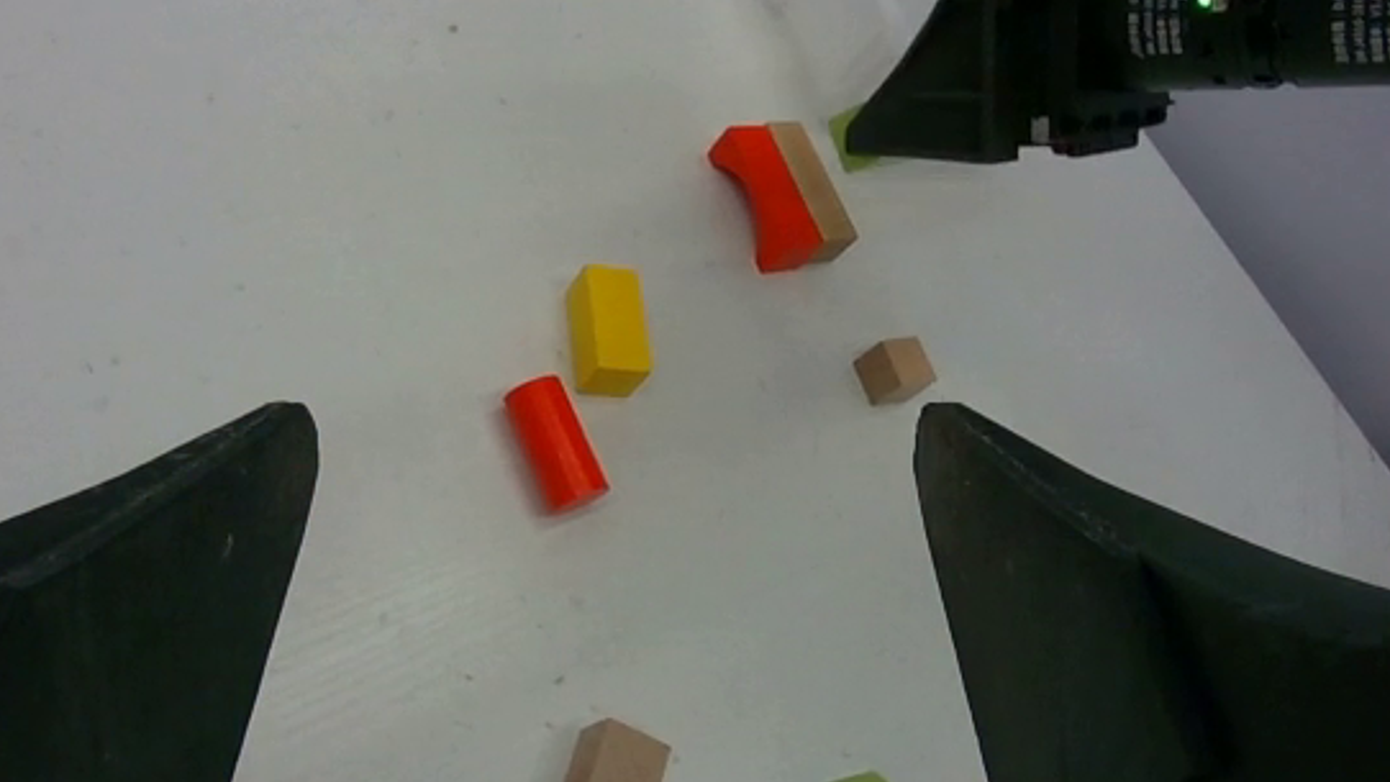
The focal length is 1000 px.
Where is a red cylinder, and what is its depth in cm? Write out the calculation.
Location: (544, 416)
Edges: (530, 384), (581, 504)
Size in the image = sqrt((581 - 530)**2 + (504 - 384)**2) = 130 px
Real size ~ 5.2 cm
Distance = focal length * real size / size in the image = 1000 * 5.2 / 130 = 40.0 cm
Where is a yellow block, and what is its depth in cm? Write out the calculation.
Location: (606, 298)
Edges: (601, 264), (616, 396)
Size in the image = sqrt((616 - 601)**2 + (396 - 264)**2) = 133 px
Real size ~ 5.9 cm
Distance = focal length * real size / size in the image = 1000 * 5.9 / 133 = 44.4 cm
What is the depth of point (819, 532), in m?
0.448
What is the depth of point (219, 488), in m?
0.119
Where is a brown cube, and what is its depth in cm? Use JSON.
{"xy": [619, 767], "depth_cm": 33.2}
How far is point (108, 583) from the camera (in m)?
0.095
